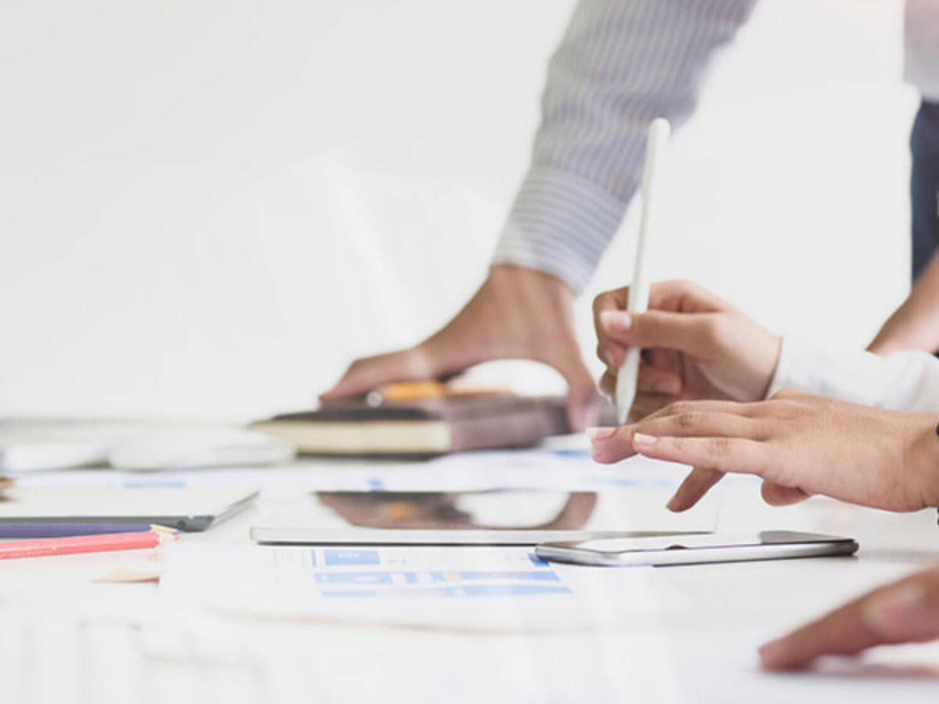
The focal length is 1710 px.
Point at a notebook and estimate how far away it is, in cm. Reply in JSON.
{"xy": [422, 424], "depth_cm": 113.1}
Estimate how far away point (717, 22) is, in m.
1.404
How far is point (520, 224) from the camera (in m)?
1.423
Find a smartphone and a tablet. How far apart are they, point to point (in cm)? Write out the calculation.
Smartphone: pixel (698, 550), depth ≈ 73.6 cm
Tablet: pixel (476, 519), depth ≈ 80.3 cm
Gap in the image plane ≈ 9.5 cm
Depth gap = 80.3 - 73.6 = 6.7 cm
Straight-line distance = sqrt(gap in the image plane^2 + depth gap^2) = sqrt(9.5^2 + 6.7^2) = 11.6 cm
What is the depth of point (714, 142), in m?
1.464
